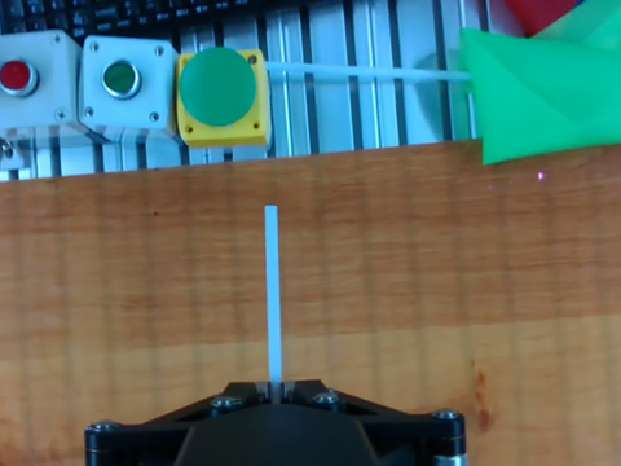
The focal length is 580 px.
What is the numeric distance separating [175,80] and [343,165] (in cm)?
16.4

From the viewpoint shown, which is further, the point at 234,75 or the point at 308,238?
the point at 308,238

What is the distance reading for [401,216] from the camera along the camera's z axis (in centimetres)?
53.0

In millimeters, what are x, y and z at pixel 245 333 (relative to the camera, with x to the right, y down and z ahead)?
(-59, 91, 526)

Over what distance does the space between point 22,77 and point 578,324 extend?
19.87 inches

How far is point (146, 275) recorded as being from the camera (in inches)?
20.82

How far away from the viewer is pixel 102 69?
17.95 inches

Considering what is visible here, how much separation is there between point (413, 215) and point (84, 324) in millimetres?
316

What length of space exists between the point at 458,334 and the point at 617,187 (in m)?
0.190

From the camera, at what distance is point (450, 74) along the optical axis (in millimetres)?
533

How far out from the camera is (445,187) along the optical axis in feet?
1.743

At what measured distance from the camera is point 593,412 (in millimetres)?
522

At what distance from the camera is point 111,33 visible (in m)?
0.523

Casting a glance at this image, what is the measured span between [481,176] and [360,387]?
21.7cm

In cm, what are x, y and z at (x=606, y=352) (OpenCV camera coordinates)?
(25.7, 10.4, 52.4)

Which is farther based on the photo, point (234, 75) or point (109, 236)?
point (109, 236)

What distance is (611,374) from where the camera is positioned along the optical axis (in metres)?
0.523

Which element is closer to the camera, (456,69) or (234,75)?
(234,75)

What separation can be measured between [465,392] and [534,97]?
0.260m

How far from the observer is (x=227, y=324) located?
527 millimetres

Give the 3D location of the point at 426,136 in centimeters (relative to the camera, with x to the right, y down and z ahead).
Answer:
(10.4, -8.7, 53.6)
